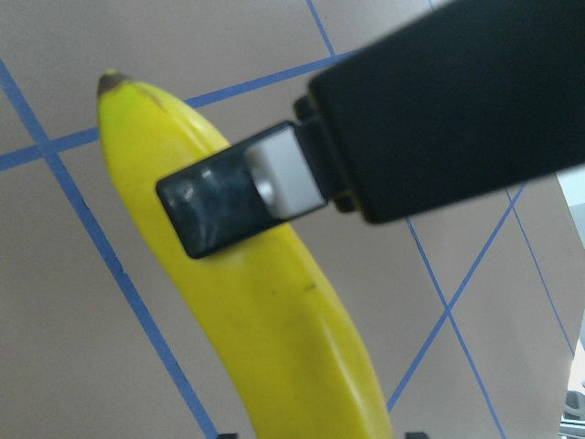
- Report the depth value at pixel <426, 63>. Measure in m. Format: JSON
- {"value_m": 0.064}
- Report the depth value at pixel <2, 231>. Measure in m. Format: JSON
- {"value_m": 0.276}
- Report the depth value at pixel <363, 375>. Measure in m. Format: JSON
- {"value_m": 0.130}
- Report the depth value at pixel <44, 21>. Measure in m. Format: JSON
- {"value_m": 0.321}
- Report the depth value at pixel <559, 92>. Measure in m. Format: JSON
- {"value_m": 0.059}
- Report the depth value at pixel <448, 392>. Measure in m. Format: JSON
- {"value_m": 0.595}
